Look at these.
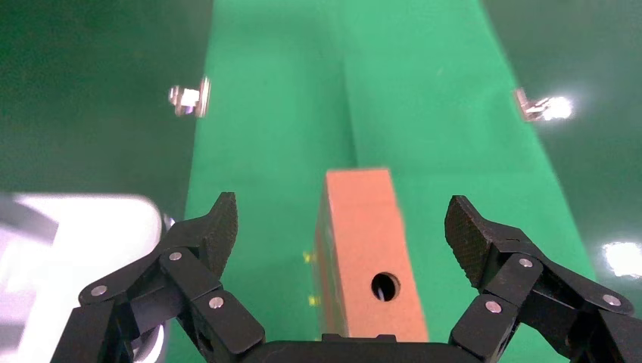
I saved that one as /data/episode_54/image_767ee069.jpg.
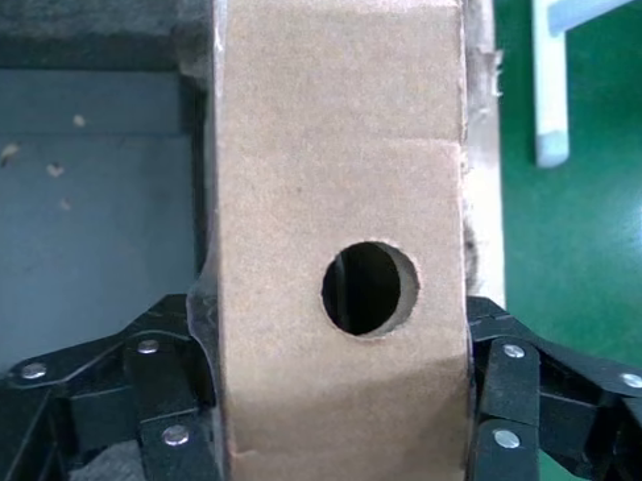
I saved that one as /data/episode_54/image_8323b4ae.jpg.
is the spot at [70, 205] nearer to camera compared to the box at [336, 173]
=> no
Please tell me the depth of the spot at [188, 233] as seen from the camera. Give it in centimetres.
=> 42.1 cm
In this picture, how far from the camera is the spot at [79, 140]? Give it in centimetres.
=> 39.6 cm
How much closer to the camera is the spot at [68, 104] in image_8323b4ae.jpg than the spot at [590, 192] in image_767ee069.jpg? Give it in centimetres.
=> 12.0 cm
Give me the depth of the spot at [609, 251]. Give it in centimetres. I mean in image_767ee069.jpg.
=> 46.7 cm
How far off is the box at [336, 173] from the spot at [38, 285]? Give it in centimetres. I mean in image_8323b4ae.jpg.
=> 35.3 cm
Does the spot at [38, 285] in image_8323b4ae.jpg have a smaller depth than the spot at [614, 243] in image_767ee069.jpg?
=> yes
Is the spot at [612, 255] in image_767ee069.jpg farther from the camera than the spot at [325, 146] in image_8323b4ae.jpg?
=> yes
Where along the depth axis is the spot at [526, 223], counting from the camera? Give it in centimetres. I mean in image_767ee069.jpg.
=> 47.0 cm
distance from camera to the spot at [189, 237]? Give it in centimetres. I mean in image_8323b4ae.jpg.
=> 42.1 cm
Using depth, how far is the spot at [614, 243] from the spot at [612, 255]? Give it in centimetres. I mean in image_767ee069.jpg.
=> 2.0 cm
